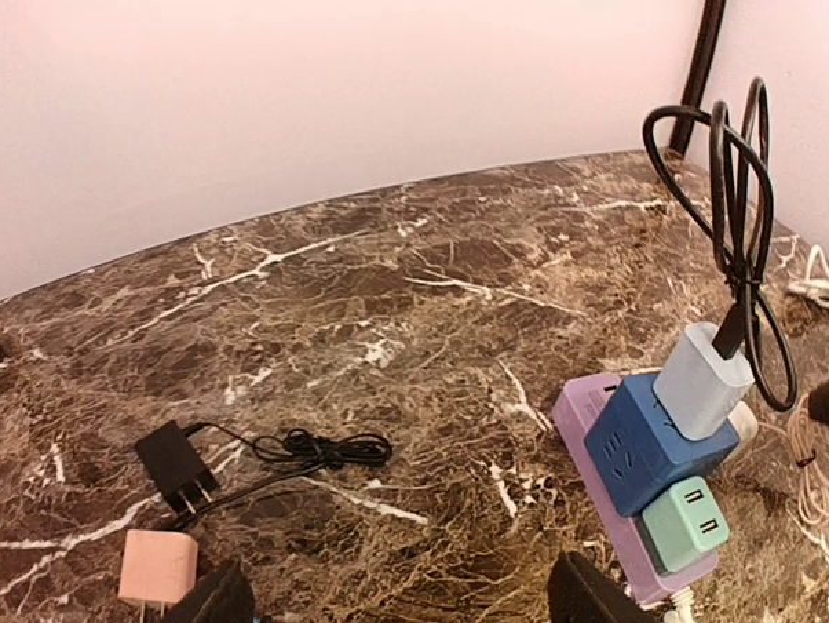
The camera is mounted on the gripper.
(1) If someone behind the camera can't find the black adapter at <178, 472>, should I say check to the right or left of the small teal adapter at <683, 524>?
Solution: Left
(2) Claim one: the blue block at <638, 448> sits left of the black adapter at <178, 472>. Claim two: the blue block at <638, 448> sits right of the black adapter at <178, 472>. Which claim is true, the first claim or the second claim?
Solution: The second claim
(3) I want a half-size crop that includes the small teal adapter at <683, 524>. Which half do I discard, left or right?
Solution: Left
